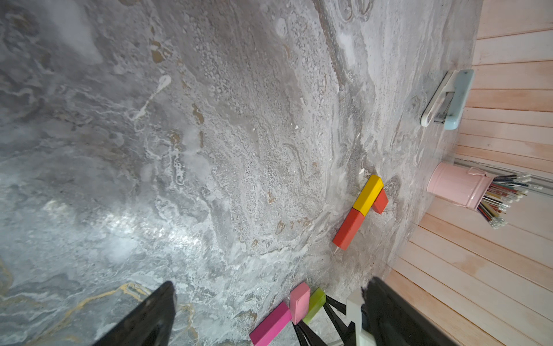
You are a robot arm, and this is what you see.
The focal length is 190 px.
> Is the gripper going to be short of the light pink block at pixel (300, 292) even after moving 63 mm in the direction it points?
A. No B. Yes
B. Yes
> Tell me the distance from the viewpoint to the yellow block at pixel (373, 186).
A. 163 mm B. 299 mm
B. 299 mm
> Compute the left/right, up/down and forward/back components of the move to the lime green rectangular brick at pixel (317, 299), in the hand frame.
A. 77 mm to the right, then 228 mm down, then 140 mm forward B. 77 mm to the left, then 228 mm down, then 140 mm forward C. 77 mm to the left, then 228 mm up, then 140 mm forward D. 77 mm to the right, then 228 mm up, then 140 mm forward
A. 77 mm to the right, then 228 mm down, then 140 mm forward
> In the left-right direction, how far is the light pink block at pixel (300, 292) from the fingers?
A. 42 mm to the left B. 42 mm to the right
B. 42 mm to the right
> Is the gripper currently to the right of the yellow block at pixel (373, 186), so that it must move left?
A. No B. Yes
A. No
